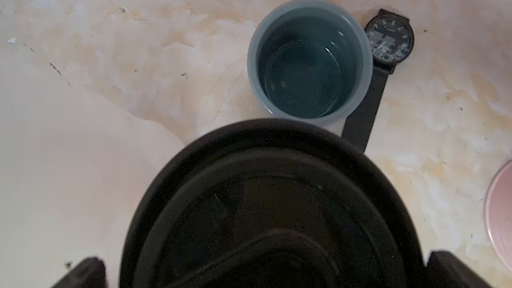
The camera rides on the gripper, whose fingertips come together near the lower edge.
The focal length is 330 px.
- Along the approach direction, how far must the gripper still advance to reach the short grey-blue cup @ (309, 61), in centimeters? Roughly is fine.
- 19cm
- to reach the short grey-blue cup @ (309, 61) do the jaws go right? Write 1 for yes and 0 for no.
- 1
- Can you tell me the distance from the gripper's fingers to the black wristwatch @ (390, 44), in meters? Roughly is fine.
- 0.22m
